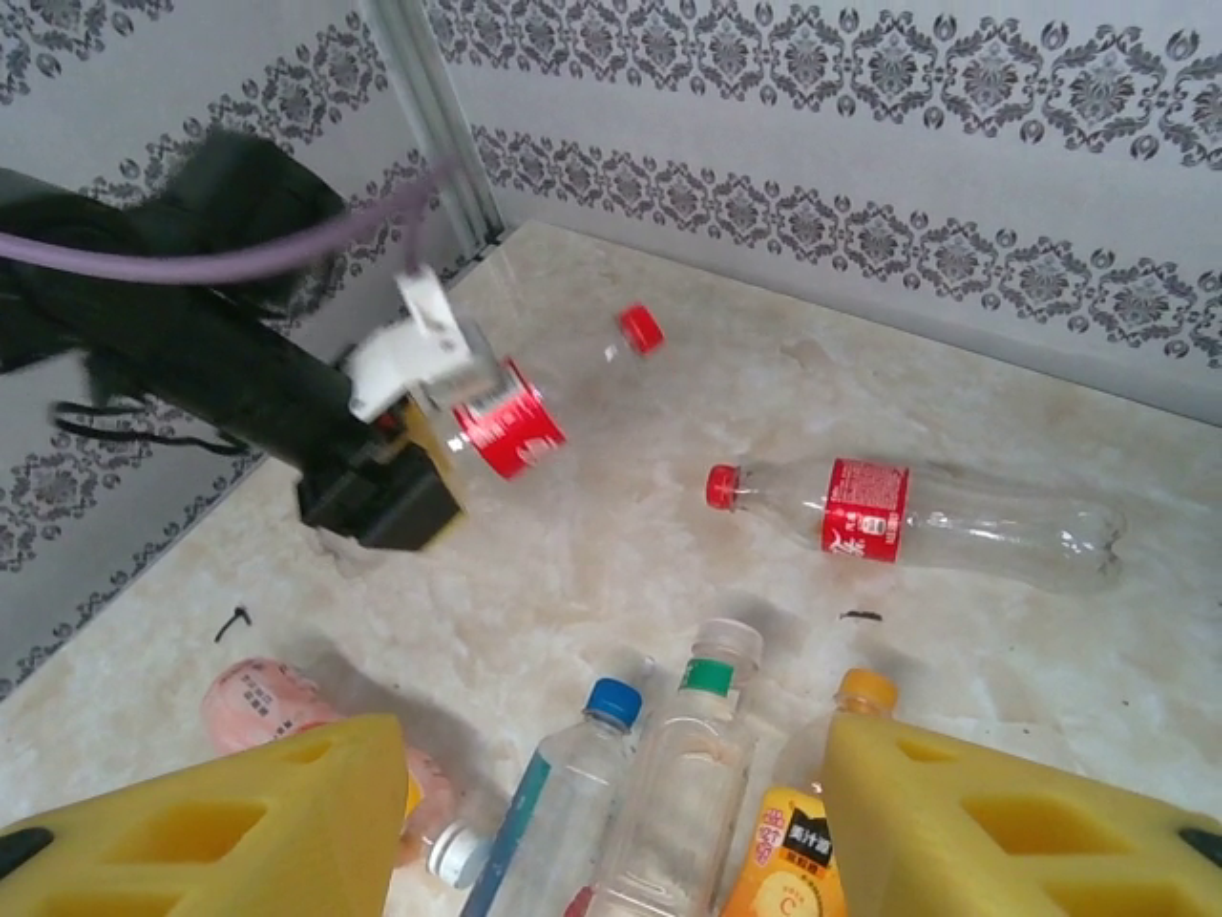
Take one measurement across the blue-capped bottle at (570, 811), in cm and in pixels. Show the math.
Real size ≈ 5.3 cm
Edge pixels: (517, 787), (606, 827)
Apparent size = √((606 − 517)² + (827 − 787)²) = 98 px
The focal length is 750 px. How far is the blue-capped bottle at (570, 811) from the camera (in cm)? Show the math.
Distance from the camera = focal length × real size / apparent size = 750 × 5.3 / 98 = 40.6 cm
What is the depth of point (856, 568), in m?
0.493
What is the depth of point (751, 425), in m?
0.583
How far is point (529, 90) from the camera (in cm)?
67.6
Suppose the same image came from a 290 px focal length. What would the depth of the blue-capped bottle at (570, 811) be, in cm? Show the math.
Distance from the camera = focal length × real size / apparent size = 290 × 5.3 / 98 = 15.7 cm
